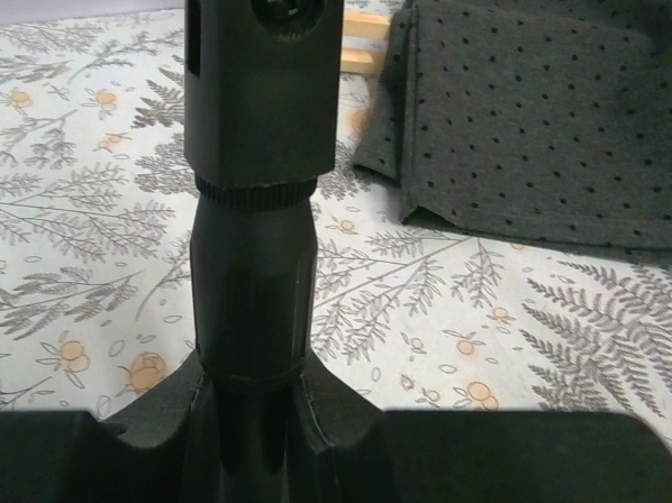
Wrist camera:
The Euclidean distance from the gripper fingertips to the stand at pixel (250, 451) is 5 cm.
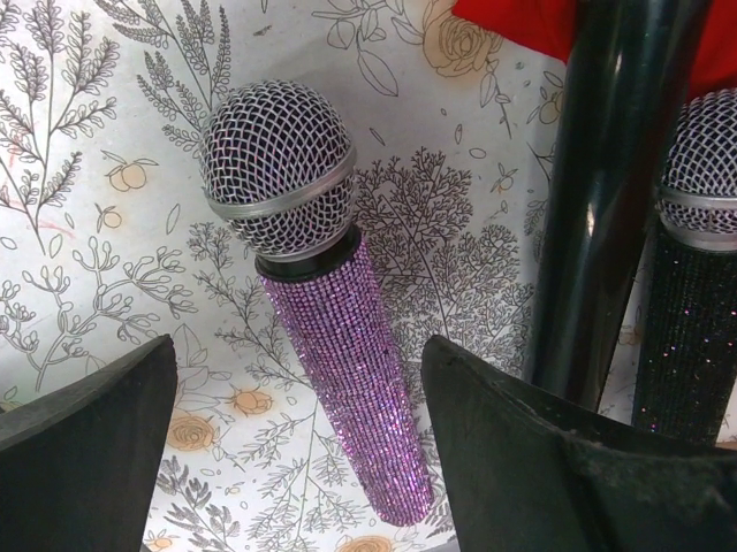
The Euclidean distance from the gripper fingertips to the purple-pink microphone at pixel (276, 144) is 6 cm.
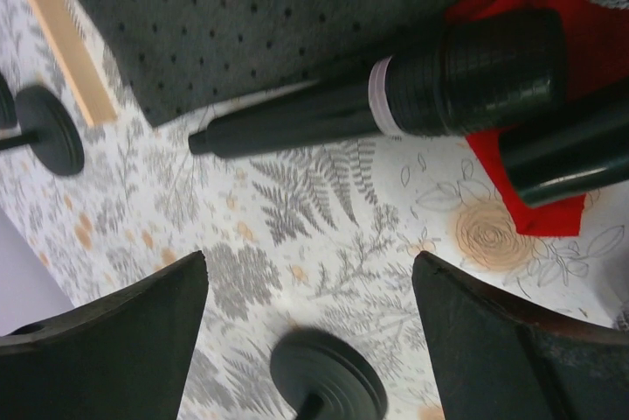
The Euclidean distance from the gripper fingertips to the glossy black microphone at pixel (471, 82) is 9 cm.
